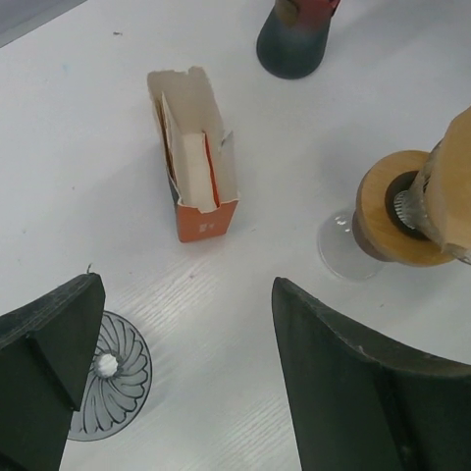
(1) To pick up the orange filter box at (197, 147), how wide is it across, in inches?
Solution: 2.6 in.
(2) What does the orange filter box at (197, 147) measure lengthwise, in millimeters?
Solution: 167 mm.
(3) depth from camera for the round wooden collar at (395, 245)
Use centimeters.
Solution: 30.6 cm.
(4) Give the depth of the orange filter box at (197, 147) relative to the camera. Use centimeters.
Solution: 47.1 cm.
